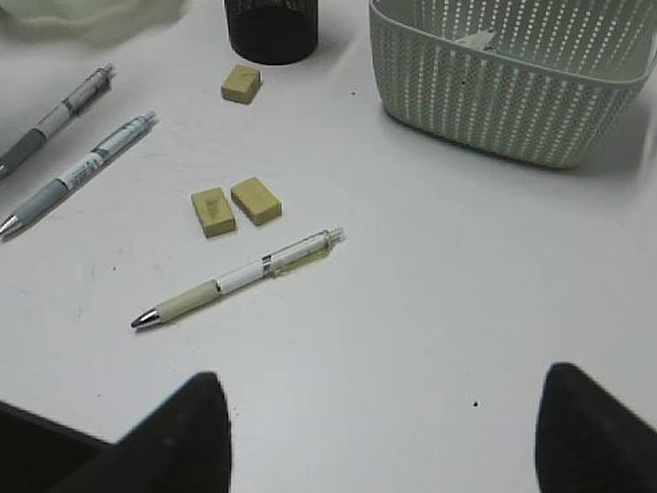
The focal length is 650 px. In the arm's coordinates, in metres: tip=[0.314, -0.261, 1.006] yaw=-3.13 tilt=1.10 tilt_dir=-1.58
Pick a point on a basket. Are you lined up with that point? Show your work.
Basket: pixel (518, 74)
Spot straight below the gripper: below the picture
Error right in the picture ~ 0.100 m
Error up in the picture ~ 0.327 m
Picture right, in the arm's axes = (cos(yaw), sin(yaw)) = (cos(-3.13), sin(-3.13)) = (-1.000, -0.012)
Picture up, in the arm's axes = (-sin(yaw), cos(yaw)) = (0.012, -1.000)
Move = error right * picture right + error up * picture up = 0.100 * (-1.000, -0.012) + 0.327 * (0.012, -1.000) = (-0.096, -0.328) m
Goal = tip + move = (0.314, -0.261) + (-0.096, -0.328) = (0.218, -0.589) m
Length of the move = sqrt((-0.096)**2 + (-0.328)**2) = 0.342 m
Lined up (within 0.02 m)? 0.342 >= 0.02, so no
